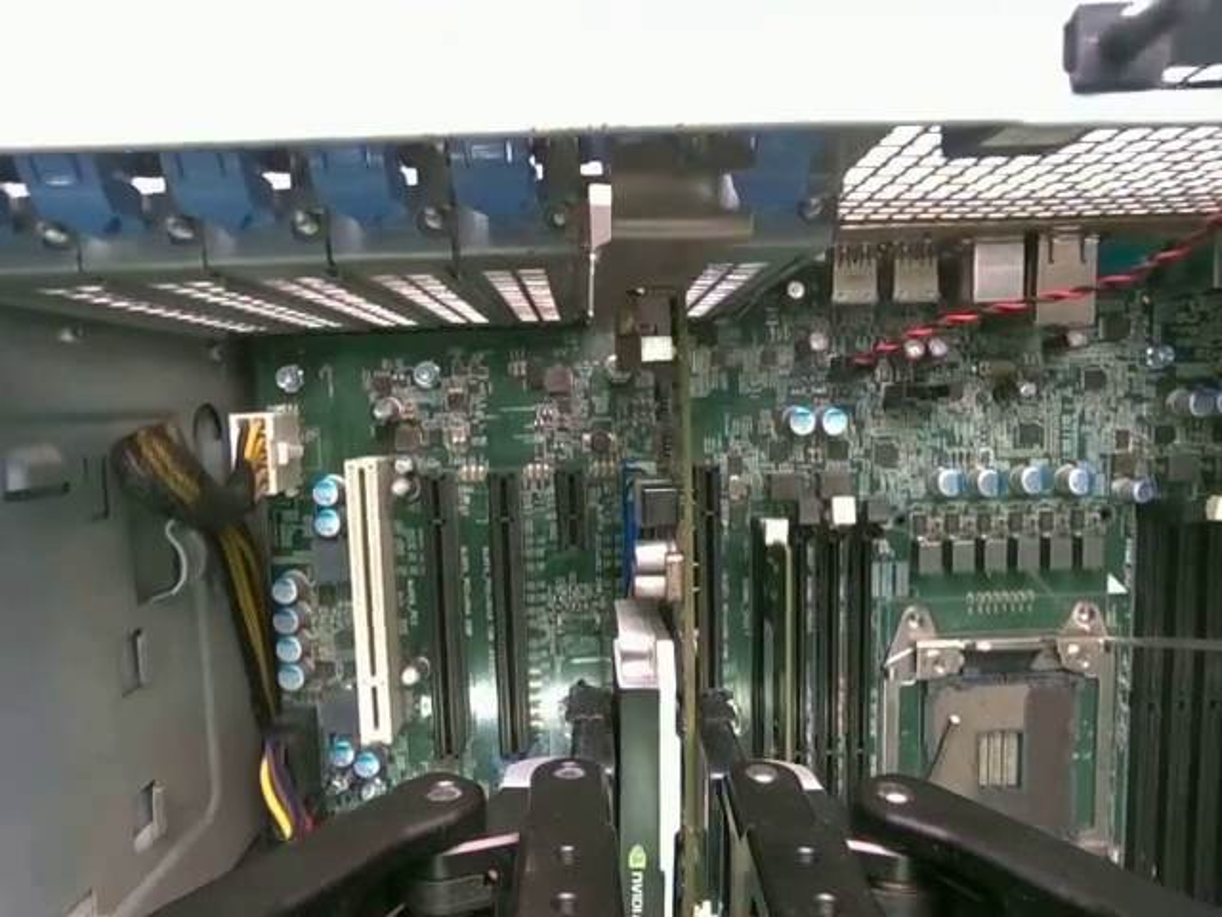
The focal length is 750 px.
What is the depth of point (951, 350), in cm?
23.1
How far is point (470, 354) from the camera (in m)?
0.23
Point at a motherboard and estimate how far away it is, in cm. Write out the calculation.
Position in the image: (905, 516)
Edge pixels: (272, 551), (1135, 565)
Apparent size = sqrt((1135 - 272)^2 + (565 - 551)^2) = 863 px
Actual size ≈ 27.4 cm
Distance from the camera = focal length * actual size / apparent size = 750 * 27.4 / 863 = 23.8 cm
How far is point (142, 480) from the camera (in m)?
0.16
